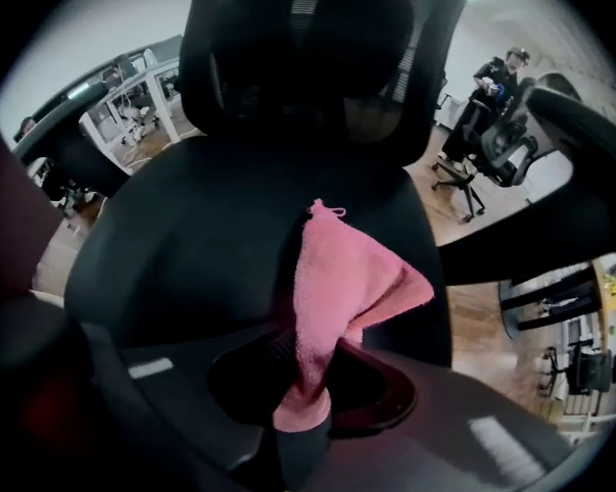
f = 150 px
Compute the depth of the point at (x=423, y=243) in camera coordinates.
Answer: 0.137 m
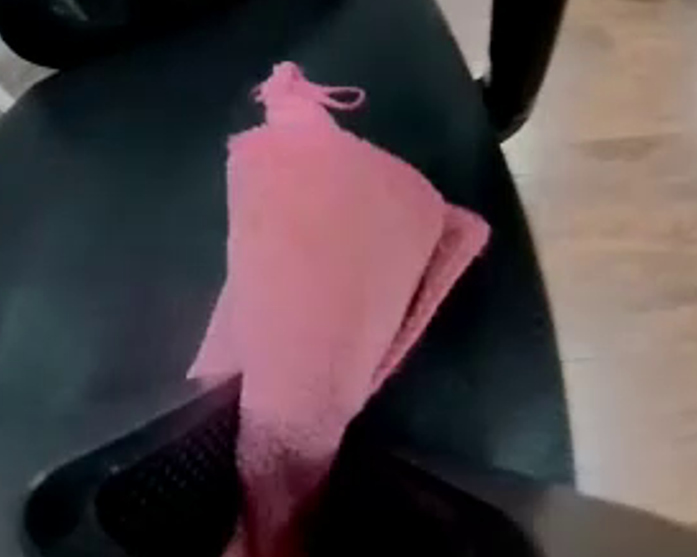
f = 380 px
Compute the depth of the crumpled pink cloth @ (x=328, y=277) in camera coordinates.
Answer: 0.101 m
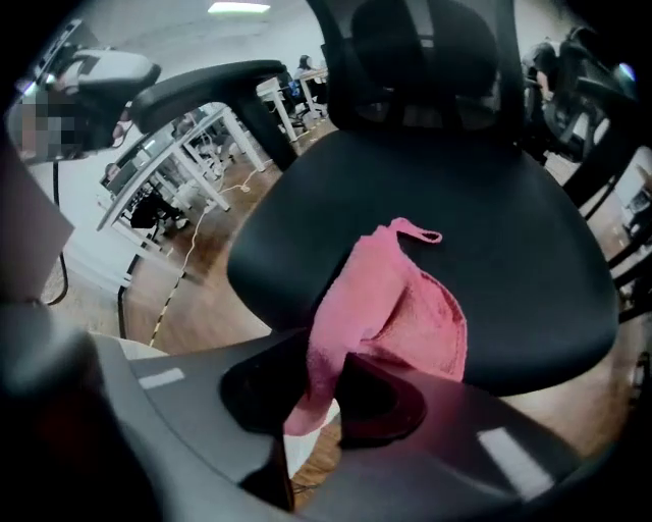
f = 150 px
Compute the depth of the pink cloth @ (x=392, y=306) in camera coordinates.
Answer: 0.109 m
